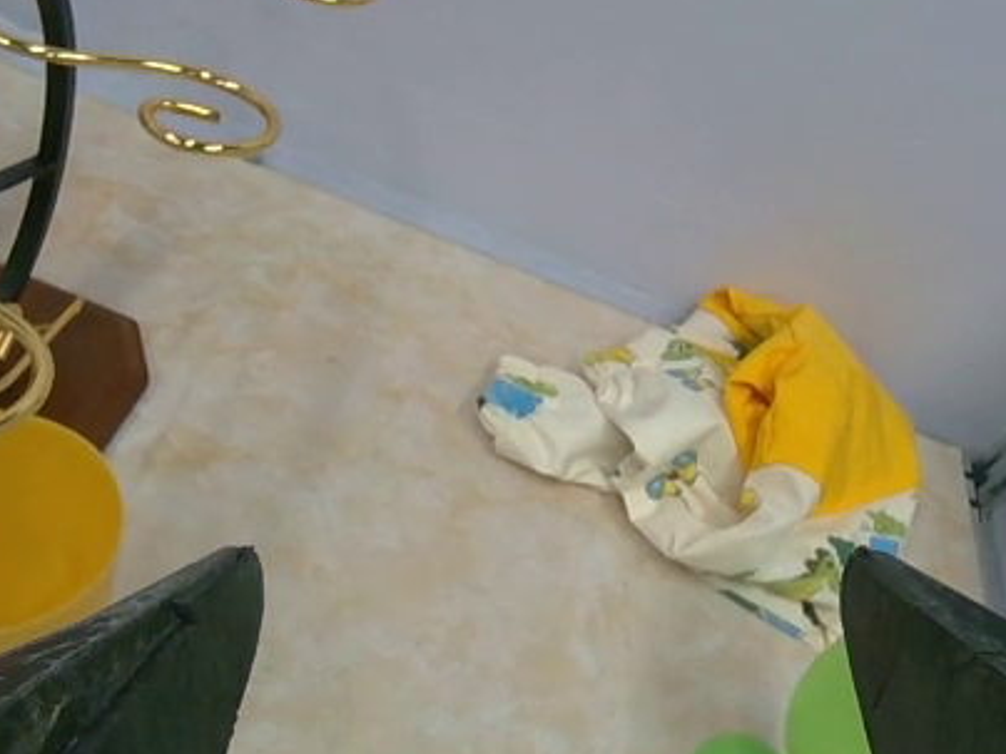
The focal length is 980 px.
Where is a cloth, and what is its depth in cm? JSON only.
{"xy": [755, 449], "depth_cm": 59.7}
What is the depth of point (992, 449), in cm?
82.3
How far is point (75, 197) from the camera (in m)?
0.61
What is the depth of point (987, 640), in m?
0.10
